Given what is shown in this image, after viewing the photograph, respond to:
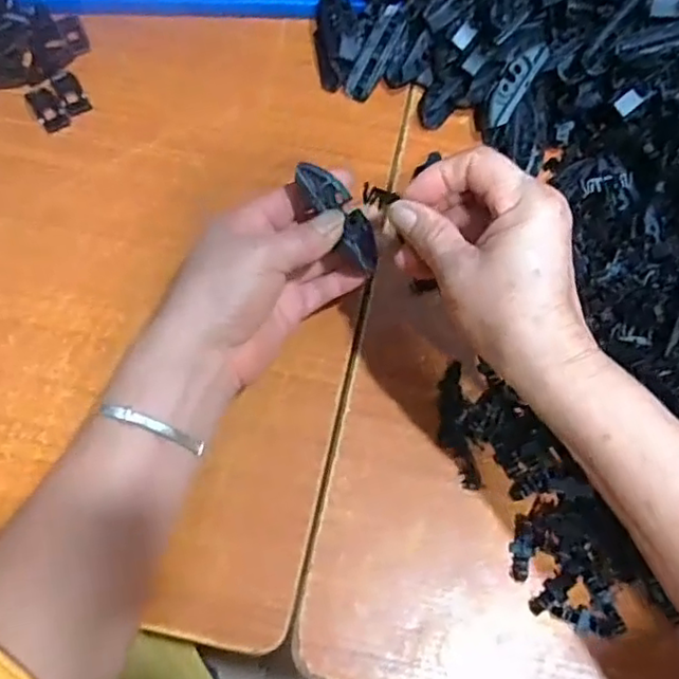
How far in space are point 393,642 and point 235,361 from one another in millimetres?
172

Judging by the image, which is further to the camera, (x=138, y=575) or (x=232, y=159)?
(x=232, y=159)

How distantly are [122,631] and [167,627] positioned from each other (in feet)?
0.197

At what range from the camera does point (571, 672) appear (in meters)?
0.365

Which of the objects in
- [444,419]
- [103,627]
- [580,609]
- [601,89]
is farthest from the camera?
[601,89]

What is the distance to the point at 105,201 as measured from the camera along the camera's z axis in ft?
1.562

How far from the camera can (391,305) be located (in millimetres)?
452

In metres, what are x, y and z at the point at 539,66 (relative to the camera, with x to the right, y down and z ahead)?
(0.147, -0.200, 0.499)

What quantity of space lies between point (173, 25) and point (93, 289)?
246 mm

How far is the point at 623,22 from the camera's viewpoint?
0.495 metres

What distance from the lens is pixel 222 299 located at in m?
0.340

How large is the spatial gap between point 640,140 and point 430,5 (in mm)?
184

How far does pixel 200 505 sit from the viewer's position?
0.395 m

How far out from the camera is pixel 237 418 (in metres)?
0.416

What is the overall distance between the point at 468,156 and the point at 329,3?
0.275 metres

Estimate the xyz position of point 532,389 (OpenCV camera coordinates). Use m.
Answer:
(0.089, 0.023, 0.316)

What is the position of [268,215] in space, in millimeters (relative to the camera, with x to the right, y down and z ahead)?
(-41, -72, 394)

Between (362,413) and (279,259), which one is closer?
(279,259)

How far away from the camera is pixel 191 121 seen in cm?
51.0

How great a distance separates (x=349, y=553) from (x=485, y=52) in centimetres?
37.5

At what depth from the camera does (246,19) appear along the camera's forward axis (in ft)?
1.849

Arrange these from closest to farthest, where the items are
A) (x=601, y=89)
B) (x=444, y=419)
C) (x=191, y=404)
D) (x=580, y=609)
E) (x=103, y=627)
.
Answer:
1. (x=103, y=627)
2. (x=191, y=404)
3. (x=580, y=609)
4. (x=444, y=419)
5. (x=601, y=89)
